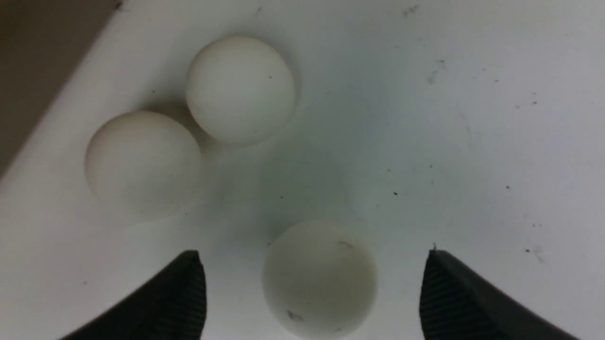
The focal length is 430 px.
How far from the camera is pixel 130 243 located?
0.170 m

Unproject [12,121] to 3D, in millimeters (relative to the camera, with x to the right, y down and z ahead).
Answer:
(-119, -22, 174)

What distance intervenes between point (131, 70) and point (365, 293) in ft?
0.439

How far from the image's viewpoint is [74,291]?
167mm

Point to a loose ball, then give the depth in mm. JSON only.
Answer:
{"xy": [321, 278], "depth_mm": 129}

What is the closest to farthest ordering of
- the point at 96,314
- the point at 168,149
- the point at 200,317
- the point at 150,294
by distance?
the point at 150,294 < the point at 200,317 < the point at 168,149 < the point at 96,314

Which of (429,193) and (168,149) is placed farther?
(429,193)

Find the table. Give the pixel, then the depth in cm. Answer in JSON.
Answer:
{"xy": [472, 118], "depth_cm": 17.7}

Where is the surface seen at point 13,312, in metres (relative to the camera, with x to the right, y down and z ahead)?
(-0.113, 0.054, 0.166)

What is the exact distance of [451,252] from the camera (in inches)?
6.55

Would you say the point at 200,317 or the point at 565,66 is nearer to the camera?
the point at 200,317

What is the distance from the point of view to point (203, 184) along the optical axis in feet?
0.570

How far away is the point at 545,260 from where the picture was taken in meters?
0.165

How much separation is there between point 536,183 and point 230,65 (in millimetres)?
128

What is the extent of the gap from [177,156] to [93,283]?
0.219ft

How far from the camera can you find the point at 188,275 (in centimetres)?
10.2

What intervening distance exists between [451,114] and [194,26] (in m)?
0.116

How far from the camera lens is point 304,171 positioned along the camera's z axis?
6.85 inches

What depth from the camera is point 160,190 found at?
140mm
